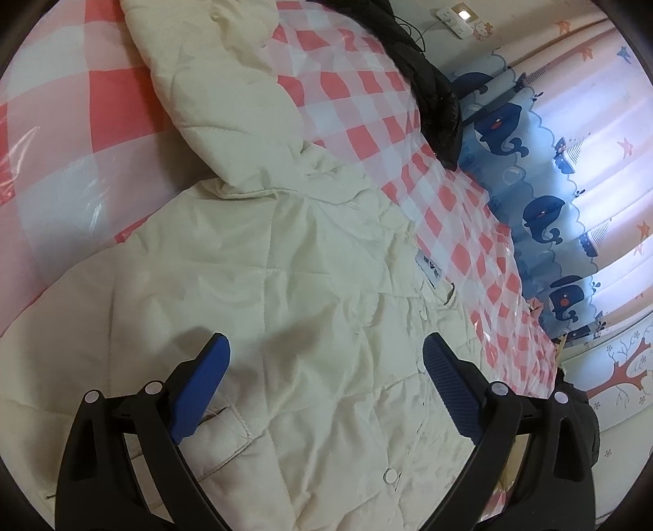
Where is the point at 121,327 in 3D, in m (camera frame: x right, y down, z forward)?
(-0.098, 0.030, 0.089)

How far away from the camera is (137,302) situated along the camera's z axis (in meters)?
0.098

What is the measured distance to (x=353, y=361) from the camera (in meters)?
0.175

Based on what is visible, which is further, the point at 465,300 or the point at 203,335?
the point at 465,300

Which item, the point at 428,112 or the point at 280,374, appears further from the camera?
the point at 428,112

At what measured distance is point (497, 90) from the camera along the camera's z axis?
1.724ft

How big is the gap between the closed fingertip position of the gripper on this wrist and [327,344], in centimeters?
3.8

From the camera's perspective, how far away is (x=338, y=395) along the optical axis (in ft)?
0.519

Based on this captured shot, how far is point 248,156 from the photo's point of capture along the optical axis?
0.417 feet

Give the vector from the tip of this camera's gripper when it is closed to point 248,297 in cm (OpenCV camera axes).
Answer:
(-4.3, -1.6, 0.8)

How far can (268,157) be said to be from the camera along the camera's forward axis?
5.48 inches

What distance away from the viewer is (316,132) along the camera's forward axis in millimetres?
289

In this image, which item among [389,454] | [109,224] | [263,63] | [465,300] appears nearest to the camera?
[109,224]

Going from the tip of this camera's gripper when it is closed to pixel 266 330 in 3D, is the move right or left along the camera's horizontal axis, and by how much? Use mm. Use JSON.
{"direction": "left", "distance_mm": 34}

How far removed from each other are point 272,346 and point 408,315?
0.202 meters

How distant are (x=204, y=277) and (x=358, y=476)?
0.169m

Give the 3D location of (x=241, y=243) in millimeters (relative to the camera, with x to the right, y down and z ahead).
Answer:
(-49, -13, 141)

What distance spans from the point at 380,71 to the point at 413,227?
337 millimetres

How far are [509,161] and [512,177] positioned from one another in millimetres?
63

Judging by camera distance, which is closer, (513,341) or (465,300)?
(465,300)

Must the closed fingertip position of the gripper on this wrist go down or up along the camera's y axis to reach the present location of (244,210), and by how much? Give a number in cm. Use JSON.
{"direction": "up", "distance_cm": 6.8}

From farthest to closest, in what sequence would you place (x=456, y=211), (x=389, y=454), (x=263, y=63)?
(x=456, y=211) > (x=263, y=63) > (x=389, y=454)

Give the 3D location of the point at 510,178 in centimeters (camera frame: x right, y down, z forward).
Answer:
(68.8, -31.8, 69.6)

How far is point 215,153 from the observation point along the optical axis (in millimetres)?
114

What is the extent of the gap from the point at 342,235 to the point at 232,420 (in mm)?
155

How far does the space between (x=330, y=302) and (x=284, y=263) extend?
4.4 cm

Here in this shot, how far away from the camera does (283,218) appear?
158 millimetres
